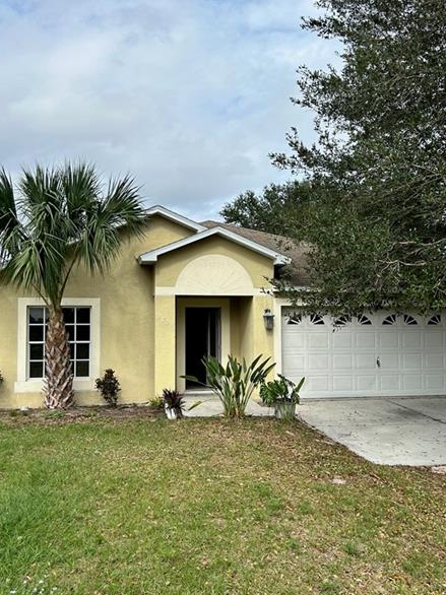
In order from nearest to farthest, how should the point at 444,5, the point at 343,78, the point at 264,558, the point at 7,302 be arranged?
the point at 264,558 < the point at 444,5 < the point at 343,78 < the point at 7,302

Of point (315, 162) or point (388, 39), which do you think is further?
point (315, 162)

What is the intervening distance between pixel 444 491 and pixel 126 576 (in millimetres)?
4020

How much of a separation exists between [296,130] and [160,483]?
7.88m

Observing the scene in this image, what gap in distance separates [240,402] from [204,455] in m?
2.73

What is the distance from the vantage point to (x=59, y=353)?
424 inches

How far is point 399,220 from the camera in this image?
773cm

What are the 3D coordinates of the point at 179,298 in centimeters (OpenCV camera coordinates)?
(-124, 2, 1339)

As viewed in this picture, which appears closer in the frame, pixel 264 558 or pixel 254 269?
pixel 264 558

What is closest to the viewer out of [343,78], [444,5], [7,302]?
[444,5]

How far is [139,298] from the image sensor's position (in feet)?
40.2

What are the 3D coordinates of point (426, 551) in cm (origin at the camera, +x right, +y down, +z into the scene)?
(186, 233, 417)

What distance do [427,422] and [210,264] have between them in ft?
20.1

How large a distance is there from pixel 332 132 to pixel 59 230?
620cm

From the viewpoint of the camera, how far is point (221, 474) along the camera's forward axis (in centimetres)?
610

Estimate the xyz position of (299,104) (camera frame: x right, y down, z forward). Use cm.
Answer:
(164, -416, 1012)

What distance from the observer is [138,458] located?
686 centimetres

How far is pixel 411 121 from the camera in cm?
712

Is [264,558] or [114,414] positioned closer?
[264,558]

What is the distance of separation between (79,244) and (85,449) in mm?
4878

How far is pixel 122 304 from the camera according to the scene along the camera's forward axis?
12145mm

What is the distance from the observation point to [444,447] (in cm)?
773

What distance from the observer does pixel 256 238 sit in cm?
1574
